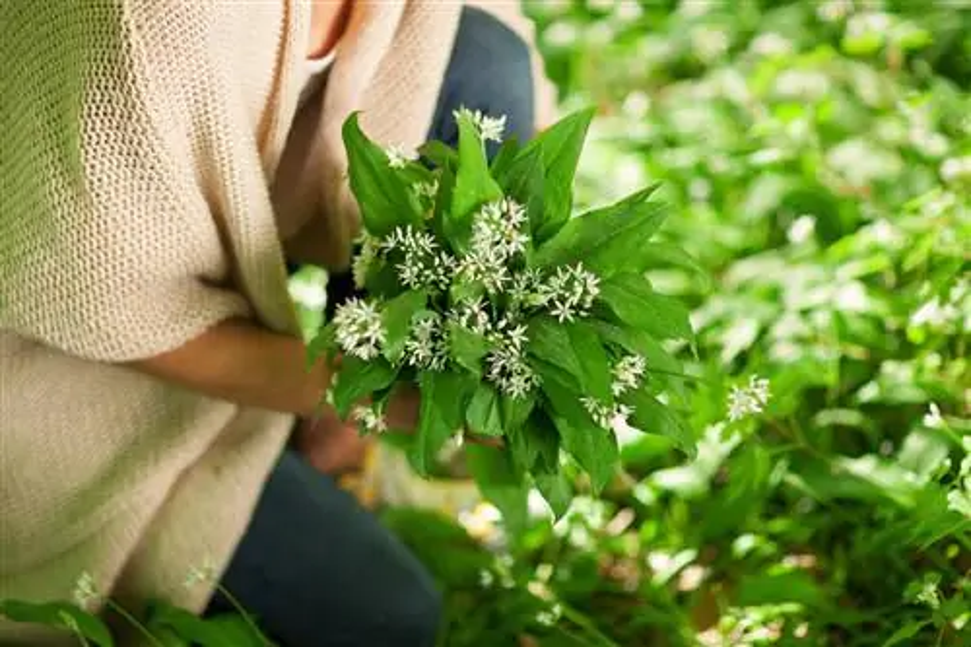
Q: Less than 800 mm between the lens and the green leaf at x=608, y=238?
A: nope
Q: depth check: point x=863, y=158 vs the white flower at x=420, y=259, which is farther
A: Point x=863, y=158, I'd say.
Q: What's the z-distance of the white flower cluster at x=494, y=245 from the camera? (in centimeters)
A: The white flower cluster at x=494, y=245 sits about 108.7 cm away.
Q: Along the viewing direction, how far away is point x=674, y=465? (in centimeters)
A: Point x=674, y=465 sits about 155.6 cm away.
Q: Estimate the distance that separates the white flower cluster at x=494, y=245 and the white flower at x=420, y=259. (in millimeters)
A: That's roughly 52 mm.
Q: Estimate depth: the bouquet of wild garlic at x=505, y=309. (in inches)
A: Estimated at 43.8 in.
